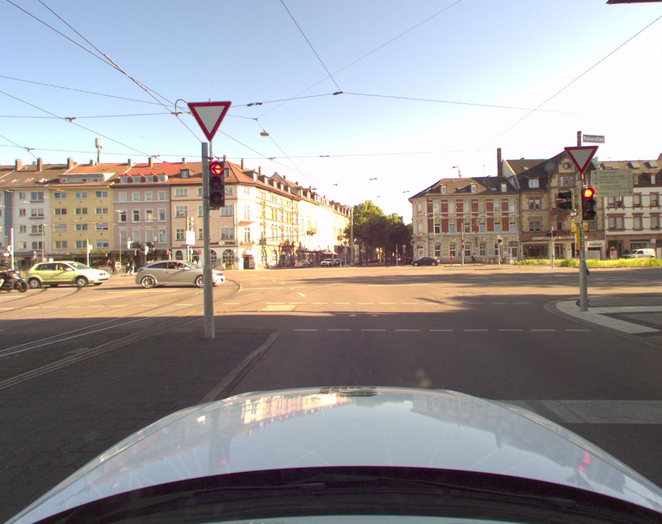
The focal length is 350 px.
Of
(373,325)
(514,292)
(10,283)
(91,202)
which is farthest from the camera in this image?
(91,202)

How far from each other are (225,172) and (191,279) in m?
12.6

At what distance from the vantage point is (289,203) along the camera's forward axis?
240ft

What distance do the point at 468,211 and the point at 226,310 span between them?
5435cm

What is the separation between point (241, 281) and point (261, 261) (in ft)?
133

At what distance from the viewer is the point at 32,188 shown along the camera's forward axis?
194 feet

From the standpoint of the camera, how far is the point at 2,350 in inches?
232

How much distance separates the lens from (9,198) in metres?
60.3

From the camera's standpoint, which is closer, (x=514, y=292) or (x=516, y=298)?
(x=516, y=298)

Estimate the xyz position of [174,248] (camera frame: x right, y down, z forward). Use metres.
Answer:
(-26.08, -2.25, 59.11)

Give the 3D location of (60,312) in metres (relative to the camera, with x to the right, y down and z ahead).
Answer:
(-7.66, 1.40, 10.23)

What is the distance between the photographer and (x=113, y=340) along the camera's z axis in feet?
20.9

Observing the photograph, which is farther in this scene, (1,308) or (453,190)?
(453,190)

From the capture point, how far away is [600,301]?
9958 millimetres

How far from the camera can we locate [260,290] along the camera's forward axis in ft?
50.8

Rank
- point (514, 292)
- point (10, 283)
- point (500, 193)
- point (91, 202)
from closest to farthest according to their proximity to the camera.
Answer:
point (514, 292)
point (10, 283)
point (500, 193)
point (91, 202)

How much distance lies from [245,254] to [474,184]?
40.1m

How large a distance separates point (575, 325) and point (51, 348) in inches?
387

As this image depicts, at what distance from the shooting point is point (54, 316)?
940 centimetres

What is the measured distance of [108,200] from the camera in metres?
59.6

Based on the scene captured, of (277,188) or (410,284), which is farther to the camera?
(277,188)

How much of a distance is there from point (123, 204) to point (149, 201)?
14.8 feet

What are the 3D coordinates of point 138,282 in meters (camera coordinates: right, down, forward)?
(-9.36, 0.98, 17.42)
